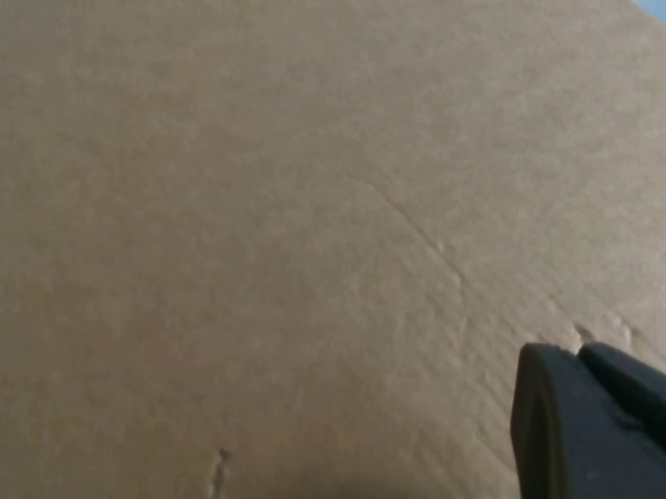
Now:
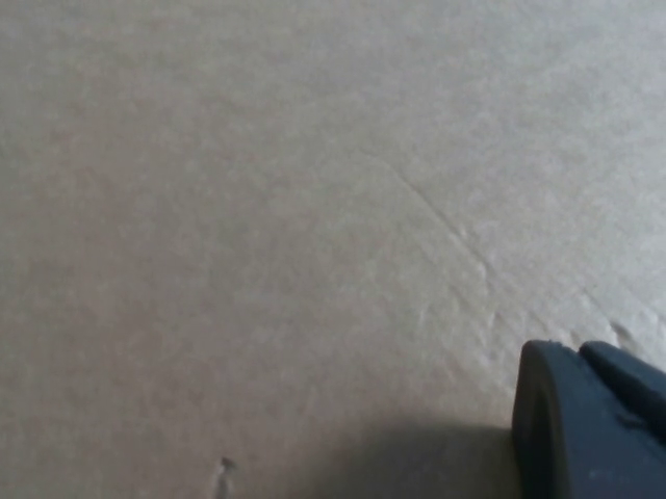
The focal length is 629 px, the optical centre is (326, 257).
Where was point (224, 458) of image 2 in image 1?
[221, 450]
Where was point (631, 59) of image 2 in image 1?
[605, 79]
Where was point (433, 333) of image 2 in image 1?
[410, 338]
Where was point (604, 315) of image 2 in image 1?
[568, 318]
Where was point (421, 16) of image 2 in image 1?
[406, 47]
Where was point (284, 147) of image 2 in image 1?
[278, 173]
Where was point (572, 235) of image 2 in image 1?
[542, 246]
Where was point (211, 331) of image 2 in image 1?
[211, 339]
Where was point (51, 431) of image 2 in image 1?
[73, 428]
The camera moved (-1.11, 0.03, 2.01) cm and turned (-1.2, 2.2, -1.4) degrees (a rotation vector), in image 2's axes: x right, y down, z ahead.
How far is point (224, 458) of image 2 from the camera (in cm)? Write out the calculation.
Same point in image 1: (221, 450)
Lens distortion: small
Without the rotation = (221, 450) rotated by (1.2, -2.2, 1.4) degrees = (192, 434)
Disparity in x = 192 - 224 = -32 px
Pixels from centre = 192 - 326 = -134 px
Depth = (focal length * move right - pixels from centre * move ahead) / disparity = (629 * (-1.11) - (-134) * 2.01) / (-32) = (-698.19 - (-269.34)) / (-32) = -428.85 / (-32) = 13.4 cm
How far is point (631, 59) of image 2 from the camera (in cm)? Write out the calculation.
Same point in image 1: (605, 79)
Lens distortion: small
Without the rotation = (605, 79) rotated by (1.2, -2.2, 1.4) degrees = (582, 74)
Disparity in x = 582 - 631 = -49 px
Pixels from centre = 582 - 326 = 256 px
Depth = (focal length * move right - pixels from centre * move ahead) / disparity = (629 * (-1.11) - 256 * 2.01) / (-49) = (-698.19 - 514.56) / (-49) = -1212.75 / (-49) = 24.8 cm
